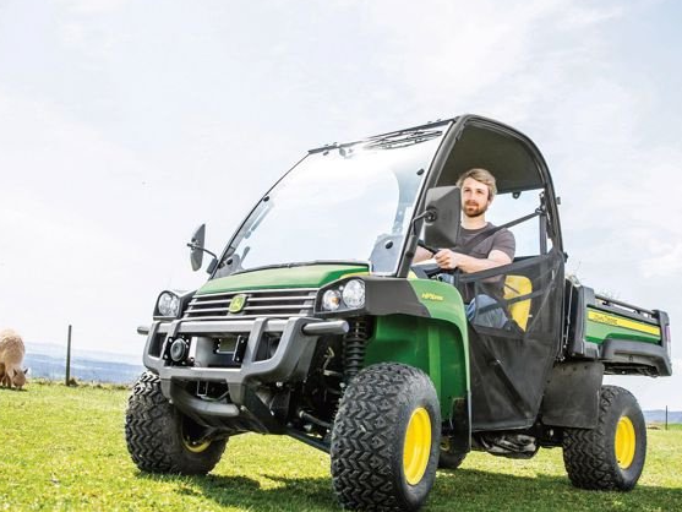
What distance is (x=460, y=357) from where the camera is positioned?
534 cm

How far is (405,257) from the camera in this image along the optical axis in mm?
5090

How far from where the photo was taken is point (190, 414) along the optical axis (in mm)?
5247

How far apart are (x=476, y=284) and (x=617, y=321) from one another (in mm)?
2525

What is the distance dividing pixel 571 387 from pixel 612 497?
1011 millimetres

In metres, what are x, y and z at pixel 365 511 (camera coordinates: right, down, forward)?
(0.14, 1.50, 4.61)

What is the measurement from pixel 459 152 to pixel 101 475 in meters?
3.91

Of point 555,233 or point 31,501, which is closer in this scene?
point 31,501

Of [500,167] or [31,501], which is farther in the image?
[500,167]

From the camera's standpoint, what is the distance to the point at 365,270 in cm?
516

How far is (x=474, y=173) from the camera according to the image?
6648 millimetres

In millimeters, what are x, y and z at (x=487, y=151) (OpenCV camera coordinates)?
(1299, -925, 6918)

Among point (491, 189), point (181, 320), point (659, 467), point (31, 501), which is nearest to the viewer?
point (31, 501)

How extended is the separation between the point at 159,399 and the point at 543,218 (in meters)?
3.60

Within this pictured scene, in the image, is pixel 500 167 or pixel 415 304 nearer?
pixel 415 304

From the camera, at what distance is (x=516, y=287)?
6296 millimetres

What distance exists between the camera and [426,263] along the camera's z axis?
565 centimetres

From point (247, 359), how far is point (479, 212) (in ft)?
8.79

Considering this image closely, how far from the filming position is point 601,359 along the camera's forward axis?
7.32m

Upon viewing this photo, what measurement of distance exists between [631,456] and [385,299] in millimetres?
4504

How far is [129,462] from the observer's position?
6.42 metres

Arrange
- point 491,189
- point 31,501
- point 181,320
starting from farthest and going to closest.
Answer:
1. point 491,189
2. point 181,320
3. point 31,501

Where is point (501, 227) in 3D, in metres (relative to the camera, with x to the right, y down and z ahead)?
(1.34, -0.24, 6.54)
